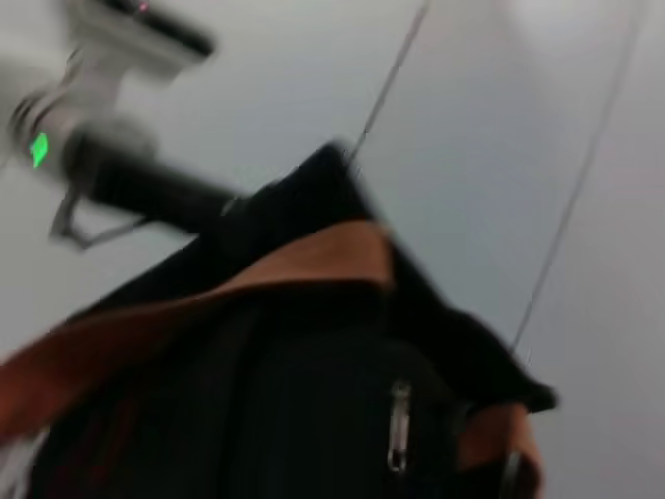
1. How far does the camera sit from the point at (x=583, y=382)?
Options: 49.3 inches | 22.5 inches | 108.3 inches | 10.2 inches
22.5 inches
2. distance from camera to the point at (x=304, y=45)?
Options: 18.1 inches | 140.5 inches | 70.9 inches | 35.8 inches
35.8 inches
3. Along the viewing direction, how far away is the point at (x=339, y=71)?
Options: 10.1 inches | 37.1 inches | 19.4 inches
37.1 inches
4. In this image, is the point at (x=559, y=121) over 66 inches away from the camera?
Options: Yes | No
No
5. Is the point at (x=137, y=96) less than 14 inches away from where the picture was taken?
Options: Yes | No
No
